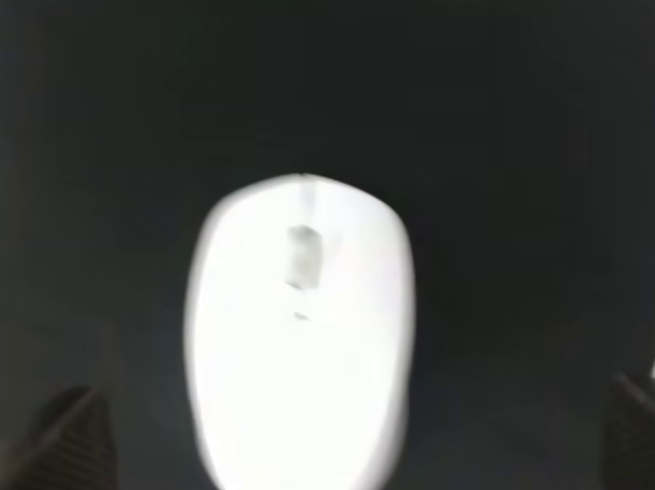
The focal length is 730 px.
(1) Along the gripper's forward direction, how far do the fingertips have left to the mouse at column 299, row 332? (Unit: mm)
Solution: 89 millimeters.
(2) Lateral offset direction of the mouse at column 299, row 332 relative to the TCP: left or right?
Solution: Left.
